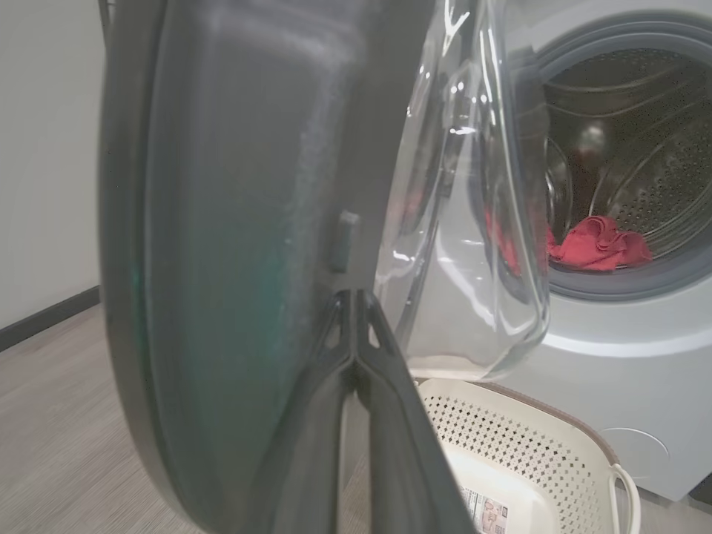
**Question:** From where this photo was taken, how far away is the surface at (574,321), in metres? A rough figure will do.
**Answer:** 0.54 metres

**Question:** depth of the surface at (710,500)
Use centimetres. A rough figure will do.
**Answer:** 57 centimetres

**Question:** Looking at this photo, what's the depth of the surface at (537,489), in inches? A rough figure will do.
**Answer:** 23 inches

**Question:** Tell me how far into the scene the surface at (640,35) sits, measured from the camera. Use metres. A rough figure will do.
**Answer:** 0.38 metres

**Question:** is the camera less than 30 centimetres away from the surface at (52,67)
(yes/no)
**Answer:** No

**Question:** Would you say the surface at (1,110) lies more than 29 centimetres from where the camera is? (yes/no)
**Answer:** Yes

